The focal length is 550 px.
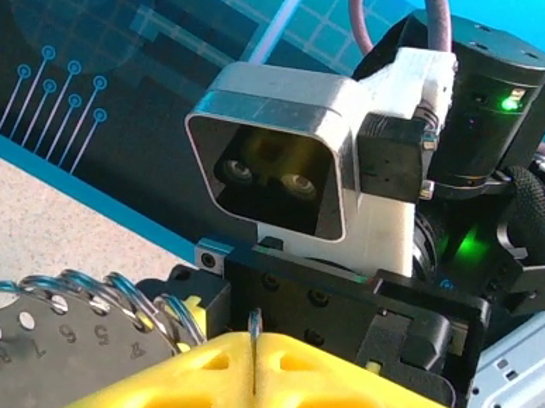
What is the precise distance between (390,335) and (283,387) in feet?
0.283

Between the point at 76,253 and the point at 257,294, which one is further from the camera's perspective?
the point at 76,253

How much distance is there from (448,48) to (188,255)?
591 mm

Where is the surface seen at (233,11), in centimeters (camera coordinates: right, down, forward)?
(-4.7, -22.7, 63.1)

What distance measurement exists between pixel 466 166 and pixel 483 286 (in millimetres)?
73

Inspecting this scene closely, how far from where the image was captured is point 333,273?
0.570 ft

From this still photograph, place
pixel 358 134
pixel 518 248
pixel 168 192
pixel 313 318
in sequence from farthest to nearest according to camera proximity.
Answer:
pixel 168 192
pixel 518 248
pixel 313 318
pixel 358 134

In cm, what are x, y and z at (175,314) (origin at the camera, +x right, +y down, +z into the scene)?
(-2.7, 3.0, 15.3)

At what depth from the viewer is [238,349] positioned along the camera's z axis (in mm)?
85

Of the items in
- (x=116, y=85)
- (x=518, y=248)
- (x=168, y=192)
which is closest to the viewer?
(x=518, y=248)

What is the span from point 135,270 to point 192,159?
0.542ft

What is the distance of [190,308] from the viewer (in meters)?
0.160

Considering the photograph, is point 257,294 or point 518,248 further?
point 518,248

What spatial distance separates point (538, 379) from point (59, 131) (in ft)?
1.966

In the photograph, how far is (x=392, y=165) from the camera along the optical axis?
14.1 cm

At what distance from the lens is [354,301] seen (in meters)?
0.163

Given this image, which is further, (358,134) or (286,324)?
(286,324)

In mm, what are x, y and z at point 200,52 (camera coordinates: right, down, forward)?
(-88, -184, 654)

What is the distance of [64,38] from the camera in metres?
0.654

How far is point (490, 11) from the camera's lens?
61.9 cm

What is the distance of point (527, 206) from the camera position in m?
0.243

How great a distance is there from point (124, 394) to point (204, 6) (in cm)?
61.9

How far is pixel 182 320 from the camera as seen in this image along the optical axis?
152 mm
